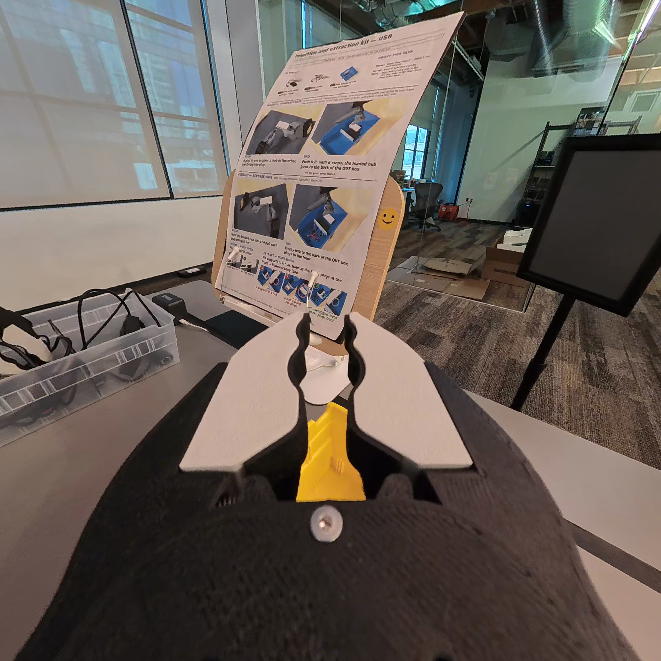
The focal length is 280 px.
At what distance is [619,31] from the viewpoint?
3.93 m

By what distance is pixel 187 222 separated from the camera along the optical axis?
116.67 inches

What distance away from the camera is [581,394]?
1522mm

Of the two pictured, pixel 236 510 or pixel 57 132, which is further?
pixel 57 132

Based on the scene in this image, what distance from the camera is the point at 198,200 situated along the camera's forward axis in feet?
9.83

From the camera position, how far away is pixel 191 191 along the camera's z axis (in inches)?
117.40

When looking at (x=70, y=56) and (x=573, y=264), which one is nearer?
(x=573, y=264)

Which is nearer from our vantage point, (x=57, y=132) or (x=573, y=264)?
(x=573, y=264)

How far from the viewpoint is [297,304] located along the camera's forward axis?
1.318 ft

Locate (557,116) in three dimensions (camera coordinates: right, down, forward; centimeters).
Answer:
(394.0, -370.7, 481.2)

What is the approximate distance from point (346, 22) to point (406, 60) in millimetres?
5278

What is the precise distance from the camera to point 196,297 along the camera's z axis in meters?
0.81

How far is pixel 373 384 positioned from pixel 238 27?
3.96 meters

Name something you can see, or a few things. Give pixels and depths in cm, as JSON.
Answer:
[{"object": "wooden stand", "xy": [389, 250], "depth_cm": 32.7}, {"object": "printed sheet", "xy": [332, 171], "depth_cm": 36.3}, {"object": "dark screen", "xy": [600, 221], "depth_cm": 56.8}]

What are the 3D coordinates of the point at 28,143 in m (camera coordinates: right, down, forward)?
(-2.175, -1.343, 1.995)

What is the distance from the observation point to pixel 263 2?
2.65 m

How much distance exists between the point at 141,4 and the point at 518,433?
380.5 cm

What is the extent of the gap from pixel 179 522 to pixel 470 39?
23.382ft
